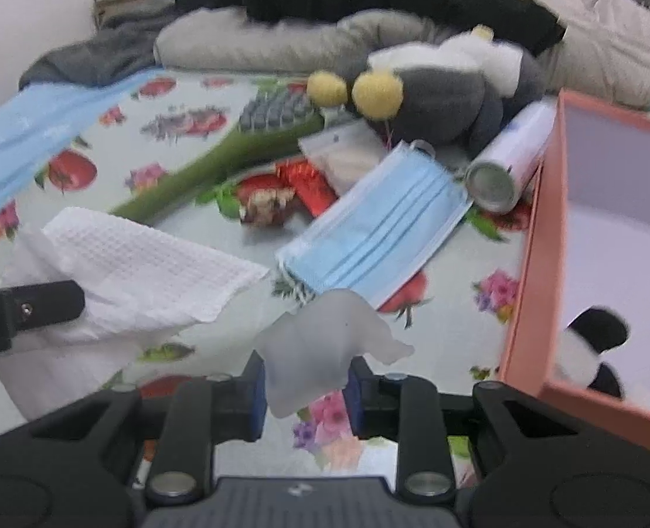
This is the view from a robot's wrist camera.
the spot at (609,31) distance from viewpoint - 72.9 centimeters
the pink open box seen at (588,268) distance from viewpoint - 34.7 centimeters
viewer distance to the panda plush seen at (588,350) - 22.6 centimeters
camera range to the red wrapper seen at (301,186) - 41.2 centimeters
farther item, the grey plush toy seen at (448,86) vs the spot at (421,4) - the spot at (421,4)
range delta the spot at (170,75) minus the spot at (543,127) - 24.7 centimeters
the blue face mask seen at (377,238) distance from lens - 37.4 centimeters
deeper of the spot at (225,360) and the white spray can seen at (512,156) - the white spray can seen at (512,156)
